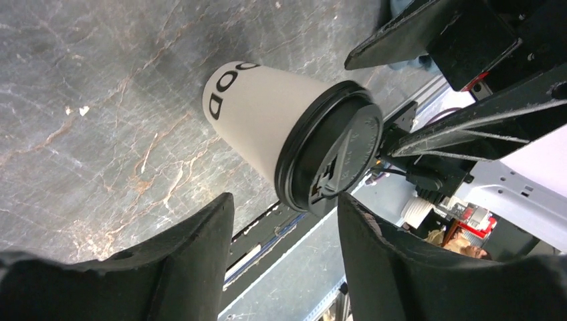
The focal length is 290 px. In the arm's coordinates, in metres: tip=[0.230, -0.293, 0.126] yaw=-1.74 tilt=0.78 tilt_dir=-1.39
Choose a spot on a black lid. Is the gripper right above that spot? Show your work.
Black lid: at (327, 153)
Where the gripper would land: (177, 117)
Gap right in the picture ~ 0.025 m
Gap up in the picture ~ 0.020 m (measured in the arm's xy plane; from this camera angle, the point appears below the landing spot)
Picture right, in the arm's axes = (cos(yaw), sin(yaw)) = (cos(-1.74), sin(-1.74)) = (-0.168, -0.986)
Picture up, in the arm's axes = (-sin(yaw), cos(yaw)) = (0.986, -0.168)
Move = gap right * picture right + gap up * picture up = 0.025 * (-0.168, -0.986) + 0.020 * (0.986, -0.168) = (0.016, -0.028) m
Goal = tip + move = (0.230, -0.293) + (0.016, -0.028) = (0.246, -0.321) m
Length of the move = sqrt(0.016**2 + (-0.028)**2) = 0.032 m
Lined up (within 0.02 m)? 0.032 >= 0.02, so no
